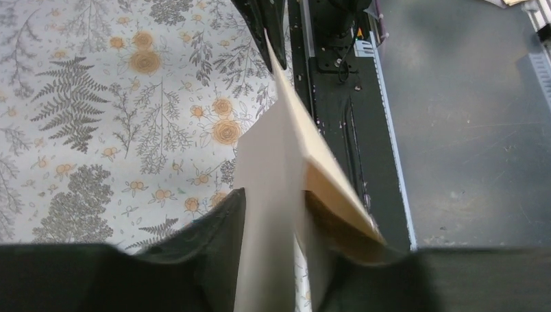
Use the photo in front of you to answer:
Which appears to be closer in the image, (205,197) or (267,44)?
(267,44)

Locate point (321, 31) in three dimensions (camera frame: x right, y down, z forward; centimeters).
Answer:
(8.1, -21.6, 51.5)

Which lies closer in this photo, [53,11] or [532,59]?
[53,11]

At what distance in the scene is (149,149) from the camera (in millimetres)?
411

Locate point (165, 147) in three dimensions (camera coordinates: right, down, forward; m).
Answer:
(-0.155, -0.013, 0.416)

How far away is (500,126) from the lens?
51.8cm

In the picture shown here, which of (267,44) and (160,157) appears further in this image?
(160,157)

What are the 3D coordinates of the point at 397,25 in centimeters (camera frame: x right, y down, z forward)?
(23.5, -25.2, 56.6)

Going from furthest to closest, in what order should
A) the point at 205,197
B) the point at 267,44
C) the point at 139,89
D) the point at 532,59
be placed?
the point at 532,59 → the point at 139,89 → the point at 205,197 → the point at 267,44

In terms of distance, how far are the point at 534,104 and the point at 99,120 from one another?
0.75m

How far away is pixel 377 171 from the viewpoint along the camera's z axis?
1.475 ft

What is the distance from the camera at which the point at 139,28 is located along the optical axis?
477 mm

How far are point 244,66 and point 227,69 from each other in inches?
1.07

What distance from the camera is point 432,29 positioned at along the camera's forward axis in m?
0.58

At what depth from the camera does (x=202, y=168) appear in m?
0.41

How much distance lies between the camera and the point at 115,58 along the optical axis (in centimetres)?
45.2

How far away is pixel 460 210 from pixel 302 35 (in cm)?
39.4

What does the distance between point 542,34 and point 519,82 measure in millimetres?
148

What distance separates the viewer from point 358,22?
543 mm

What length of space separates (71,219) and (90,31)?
0.961 ft

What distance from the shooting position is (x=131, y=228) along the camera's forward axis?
0.37 meters

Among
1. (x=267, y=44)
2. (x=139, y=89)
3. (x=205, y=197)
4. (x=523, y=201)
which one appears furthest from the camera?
(x=523, y=201)

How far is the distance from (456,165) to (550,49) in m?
0.39
